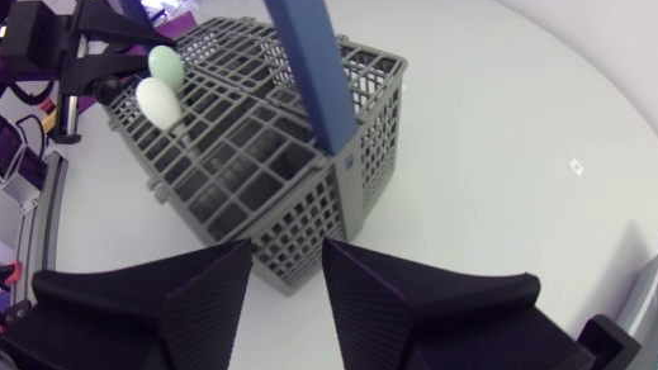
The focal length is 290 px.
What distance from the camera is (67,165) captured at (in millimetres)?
347

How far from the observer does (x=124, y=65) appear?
165 millimetres

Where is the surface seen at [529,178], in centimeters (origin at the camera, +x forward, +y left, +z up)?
(23.3, -19.7, 0.4)

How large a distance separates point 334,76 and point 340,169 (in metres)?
0.047

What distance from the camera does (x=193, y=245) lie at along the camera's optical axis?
0.245 metres

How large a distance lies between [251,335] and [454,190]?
20.6 cm

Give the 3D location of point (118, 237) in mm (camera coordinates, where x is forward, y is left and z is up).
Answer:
(259, 234, -64)

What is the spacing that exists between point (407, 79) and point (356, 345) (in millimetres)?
315

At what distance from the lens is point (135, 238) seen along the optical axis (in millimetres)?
256

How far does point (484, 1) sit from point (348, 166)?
547mm

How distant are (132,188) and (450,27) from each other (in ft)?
1.693

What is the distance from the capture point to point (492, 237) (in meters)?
0.211

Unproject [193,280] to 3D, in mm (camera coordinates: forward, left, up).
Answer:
(54, 28, -21)

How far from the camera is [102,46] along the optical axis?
27.03 inches

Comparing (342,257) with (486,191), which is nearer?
(342,257)

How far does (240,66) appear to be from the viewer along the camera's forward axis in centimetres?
17.6

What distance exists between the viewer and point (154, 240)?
0.829 feet

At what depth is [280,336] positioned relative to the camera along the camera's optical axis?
7.67 inches

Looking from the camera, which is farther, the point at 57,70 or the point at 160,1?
the point at 160,1

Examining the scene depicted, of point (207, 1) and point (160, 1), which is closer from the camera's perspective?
point (207, 1)

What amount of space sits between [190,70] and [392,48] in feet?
0.934

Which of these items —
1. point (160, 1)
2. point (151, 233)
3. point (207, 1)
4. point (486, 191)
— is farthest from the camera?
point (160, 1)

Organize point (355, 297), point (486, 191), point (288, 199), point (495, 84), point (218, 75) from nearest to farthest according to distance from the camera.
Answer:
point (355, 297) → point (288, 199) → point (218, 75) → point (486, 191) → point (495, 84)
